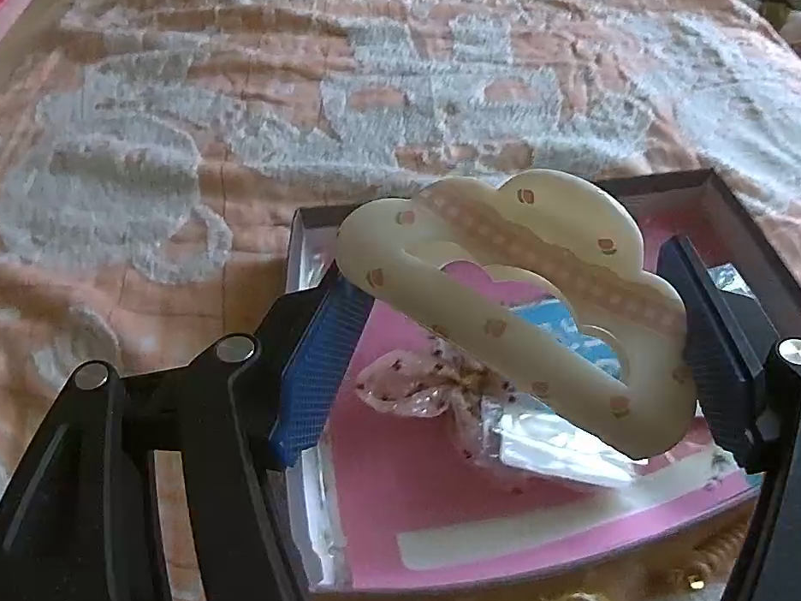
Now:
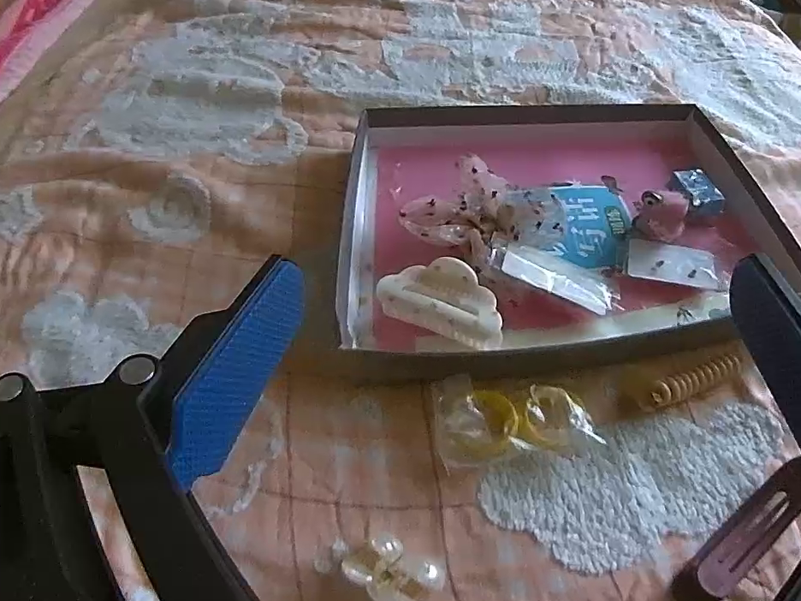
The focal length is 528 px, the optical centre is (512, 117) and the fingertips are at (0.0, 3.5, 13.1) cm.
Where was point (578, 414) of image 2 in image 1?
out of view
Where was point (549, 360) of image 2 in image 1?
[569, 573]
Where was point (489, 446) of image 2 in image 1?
out of view
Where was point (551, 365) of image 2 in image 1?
[571, 570]
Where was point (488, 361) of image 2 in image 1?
[495, 590]
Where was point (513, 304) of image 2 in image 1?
[517, 492]
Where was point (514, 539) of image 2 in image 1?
out of view
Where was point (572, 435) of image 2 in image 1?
out of view
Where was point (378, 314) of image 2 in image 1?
[347, 524]
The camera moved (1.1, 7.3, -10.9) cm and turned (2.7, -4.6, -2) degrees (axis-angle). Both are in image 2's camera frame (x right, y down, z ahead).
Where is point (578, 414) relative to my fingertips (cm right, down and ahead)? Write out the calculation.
In image 1: out of view, so can't triangulate
Depth by eye ≈ 24.9 cm
Right of the camera ≈ 3.5 cm
Down from the camera ≈ 15.9 cm
Offset = (right, down, depth) − fingertips = (3.5, 15.9, 24.9) − (0.0, 3.5, 13.1) = (3.5, 12.4, 11.8) cm
Would closing now pinch that exact spot? no
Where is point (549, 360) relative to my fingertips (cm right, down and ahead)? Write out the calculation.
In image 1: (569, 573)
Lens distortion: too large to triangulate
Depth by eye ≈ 26.2 cm
Right of the camera ≈ 2.0 cm
Down from the camera ≈ 13.0 cm
Offset = (right, down, depth) − fingertips = (2.0, 13.0, 26.2) − (0.0, 3.5, 13.1) = (2.0, 9.5, 13.1) cm
Would closing now pinch that exact spot? no
